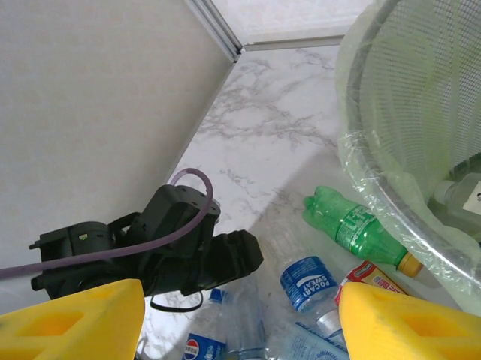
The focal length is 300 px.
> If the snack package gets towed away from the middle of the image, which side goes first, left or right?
Right
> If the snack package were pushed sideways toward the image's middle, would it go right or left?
Left
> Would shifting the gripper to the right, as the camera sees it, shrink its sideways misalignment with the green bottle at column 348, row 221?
Yes
